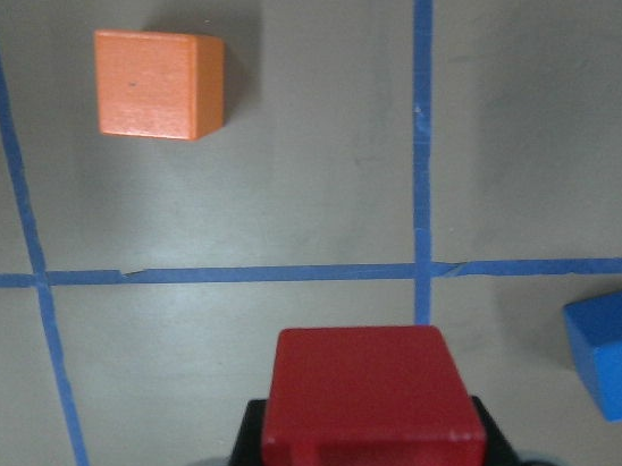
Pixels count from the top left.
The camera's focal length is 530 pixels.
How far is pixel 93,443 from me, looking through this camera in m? 0.387 m.
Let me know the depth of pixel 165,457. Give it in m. 0.385 m.
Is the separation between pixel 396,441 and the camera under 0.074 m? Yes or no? No.
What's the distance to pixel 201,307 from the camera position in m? 0.342 m.
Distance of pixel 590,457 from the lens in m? 0.347 m.
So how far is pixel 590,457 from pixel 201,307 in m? 0.278 m.
